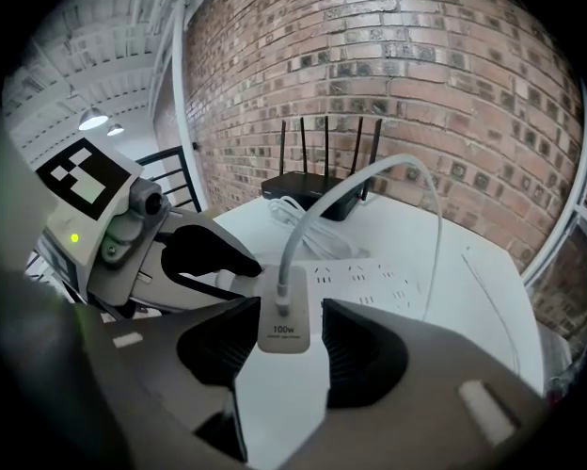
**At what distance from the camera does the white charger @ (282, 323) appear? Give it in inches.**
4 in

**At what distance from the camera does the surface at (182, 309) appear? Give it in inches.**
3 in

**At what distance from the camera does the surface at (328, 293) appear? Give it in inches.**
6 in

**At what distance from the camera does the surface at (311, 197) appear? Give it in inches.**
12 in

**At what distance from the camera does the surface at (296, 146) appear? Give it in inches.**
20 in

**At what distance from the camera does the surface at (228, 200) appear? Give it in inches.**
46 in

